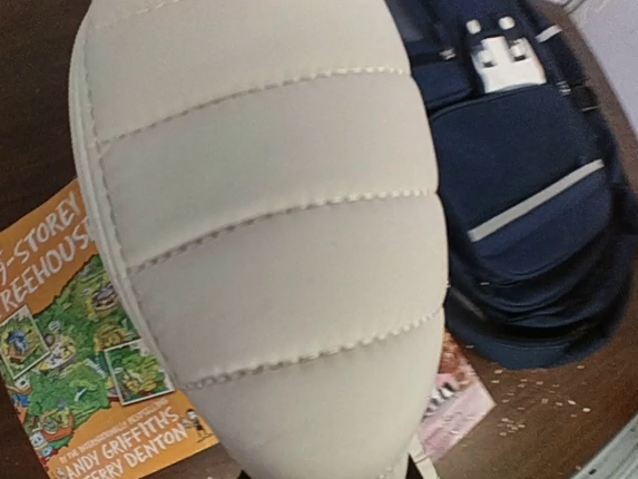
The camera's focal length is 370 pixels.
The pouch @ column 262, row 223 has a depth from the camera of 2.3 inches.
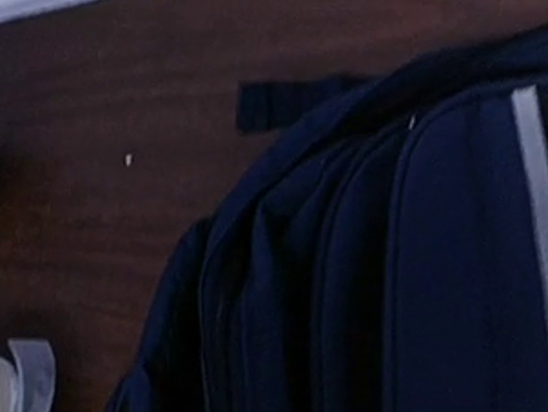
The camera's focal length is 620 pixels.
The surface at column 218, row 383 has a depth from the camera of 7.1 inches.
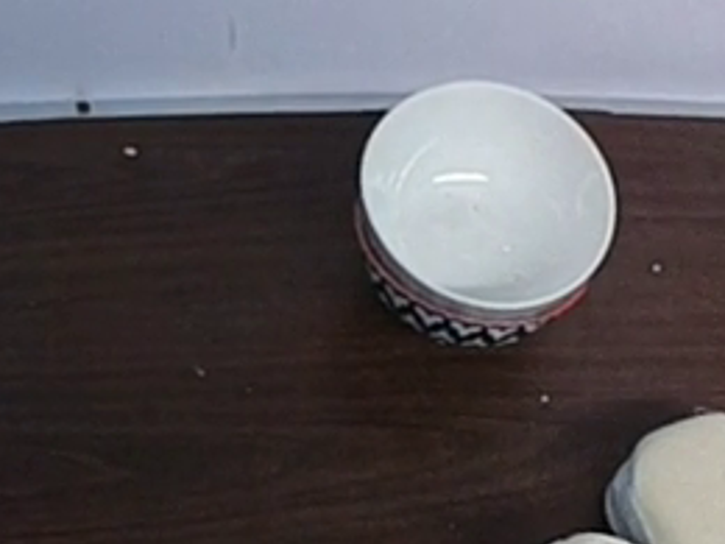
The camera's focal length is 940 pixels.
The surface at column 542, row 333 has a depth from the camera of 19.1 inches.
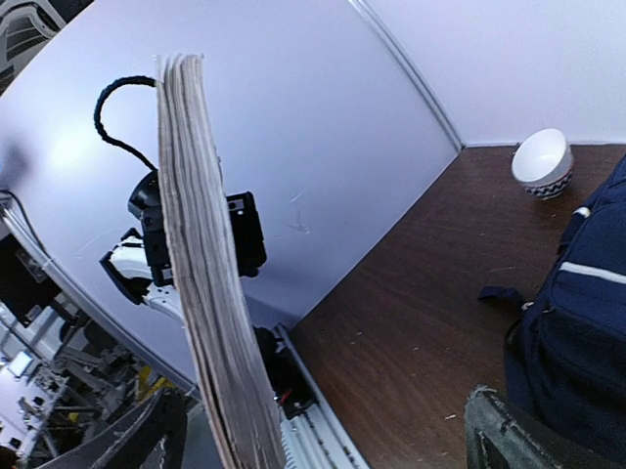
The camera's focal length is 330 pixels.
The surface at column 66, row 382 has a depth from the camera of 106.7 inches.
